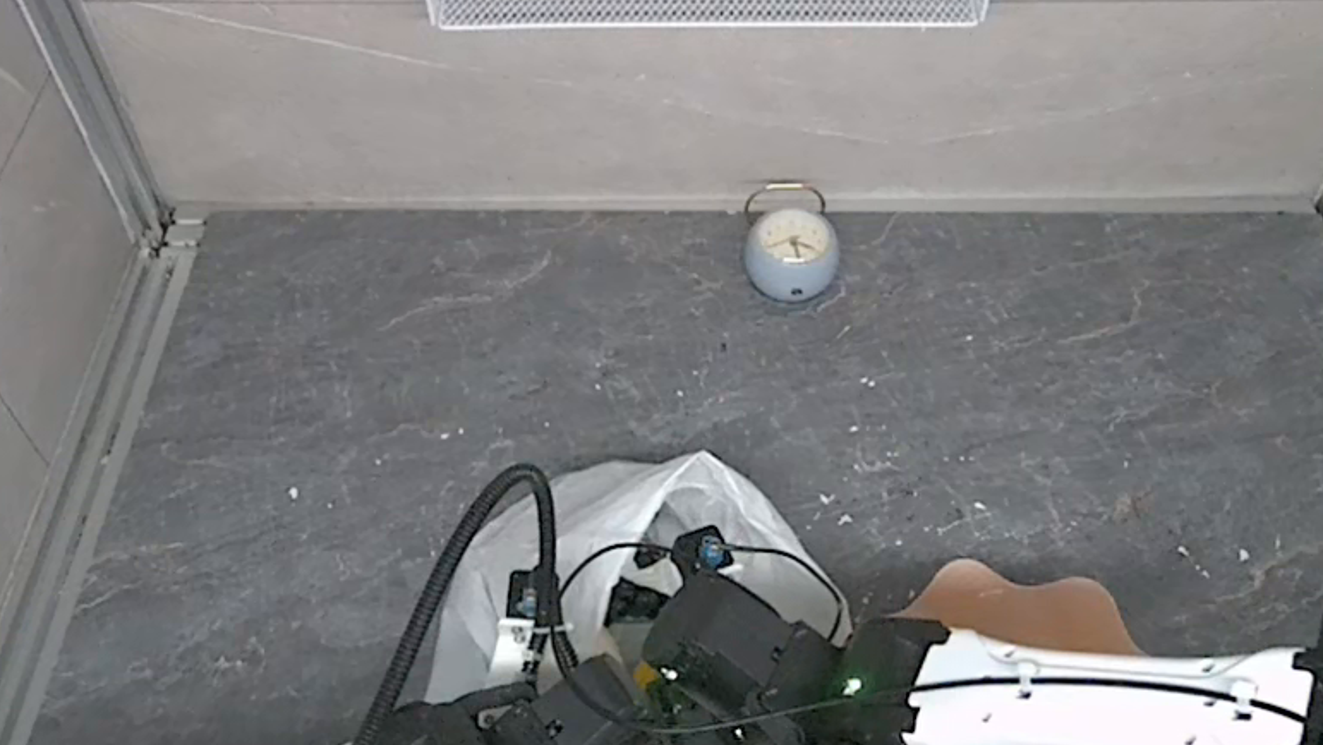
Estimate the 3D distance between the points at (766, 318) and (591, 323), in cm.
16.0
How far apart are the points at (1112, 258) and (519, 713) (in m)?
0.782
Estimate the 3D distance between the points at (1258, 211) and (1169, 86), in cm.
18.3
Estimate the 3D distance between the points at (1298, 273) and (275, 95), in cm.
98.1
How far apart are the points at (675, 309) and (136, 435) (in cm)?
48.0
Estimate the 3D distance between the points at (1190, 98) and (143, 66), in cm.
96.7
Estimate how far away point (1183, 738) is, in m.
0.500
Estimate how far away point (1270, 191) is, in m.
1.264
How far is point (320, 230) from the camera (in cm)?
121.9
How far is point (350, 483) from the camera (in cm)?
103.4
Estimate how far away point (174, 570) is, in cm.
98.5
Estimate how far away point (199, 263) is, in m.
1.194
